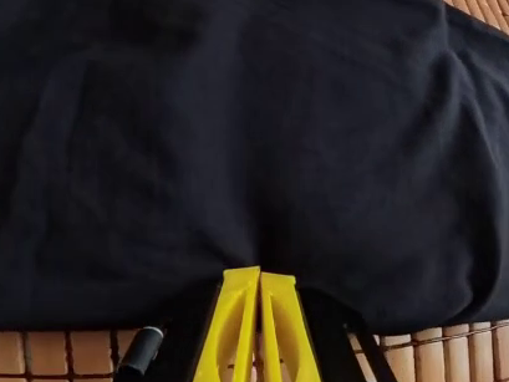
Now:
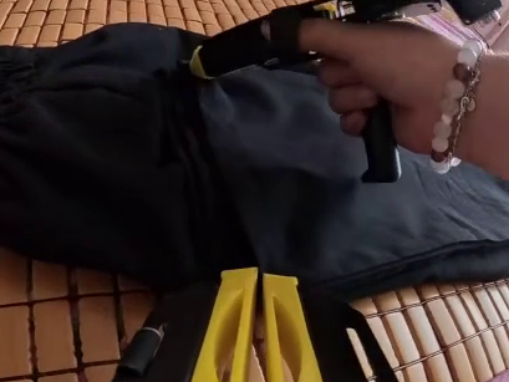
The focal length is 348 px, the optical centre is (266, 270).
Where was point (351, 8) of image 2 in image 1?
moved
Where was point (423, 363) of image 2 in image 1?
out of view
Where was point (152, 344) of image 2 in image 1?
on the gripper
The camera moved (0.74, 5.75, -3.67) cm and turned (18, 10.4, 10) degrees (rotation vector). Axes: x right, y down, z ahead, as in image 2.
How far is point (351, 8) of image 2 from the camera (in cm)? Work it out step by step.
Match in image 1: it moved, so can't triangulate
Estimated depth ~ 16.6 cm
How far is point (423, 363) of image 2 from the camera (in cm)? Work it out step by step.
Match in image 1: out of view, so can't triangulate
Estimated depth ~ 22.7 cm
